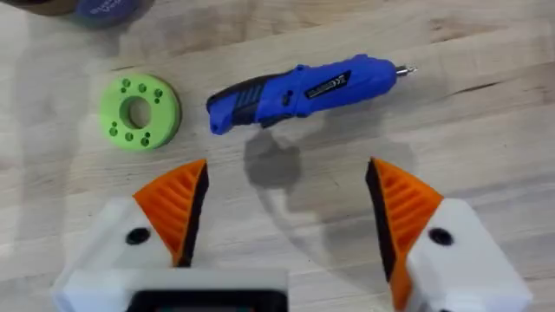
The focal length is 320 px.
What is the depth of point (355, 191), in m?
0.371
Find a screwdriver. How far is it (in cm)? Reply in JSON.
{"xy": [303, 87], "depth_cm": 29.7}
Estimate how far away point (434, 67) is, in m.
0.355
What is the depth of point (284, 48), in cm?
36.3
